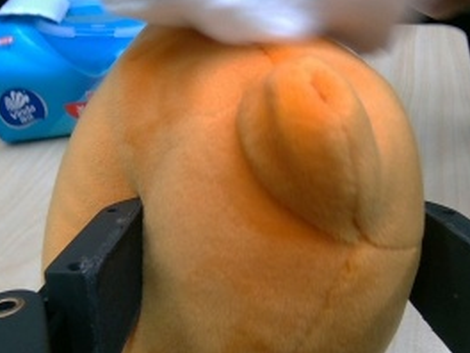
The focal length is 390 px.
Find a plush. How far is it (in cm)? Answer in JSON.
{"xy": [246, 216], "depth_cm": 7.1}
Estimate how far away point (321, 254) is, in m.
0.069
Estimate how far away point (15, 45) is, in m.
0.261
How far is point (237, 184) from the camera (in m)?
0.072
